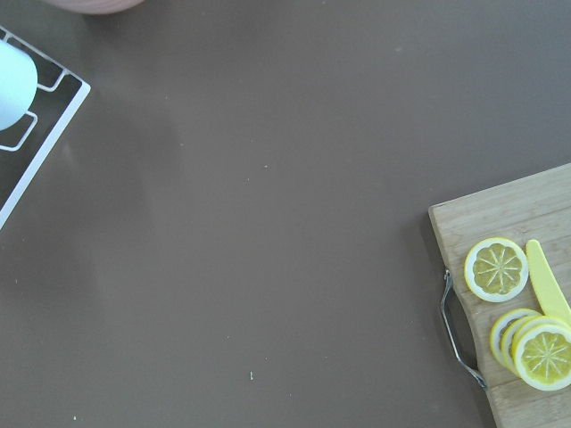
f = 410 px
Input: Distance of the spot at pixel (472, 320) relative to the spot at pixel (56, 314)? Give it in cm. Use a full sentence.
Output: The distance of the spot at pixel (56, 314) from the spot at pixel (472, 320) is about 41.0 cm.
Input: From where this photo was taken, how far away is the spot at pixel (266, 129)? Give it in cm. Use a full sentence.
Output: The spot at pixel (266, 129) has a depth from the camera of 42.3 cm.
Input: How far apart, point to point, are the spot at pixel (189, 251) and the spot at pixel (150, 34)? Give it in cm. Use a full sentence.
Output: The distance from the spot at pixel (189, 251) to the spot at pixel (150, 34) is 23.3 cm.
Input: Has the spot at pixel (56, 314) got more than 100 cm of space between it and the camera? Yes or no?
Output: no
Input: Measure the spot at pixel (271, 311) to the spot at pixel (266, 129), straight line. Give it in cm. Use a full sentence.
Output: The spot at pixel (266, 129) lies at a distance from the spot at pixel (271, 311) of about 18.3 cm.
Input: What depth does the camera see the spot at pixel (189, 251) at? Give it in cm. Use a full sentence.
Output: In this image, the depth of the spot at pixel (189, 251) is roughly 42.1 cm.
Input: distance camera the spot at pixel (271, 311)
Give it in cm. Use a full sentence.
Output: The camera is separated from the spot at pixel (271, 311) by 41.1 cm.
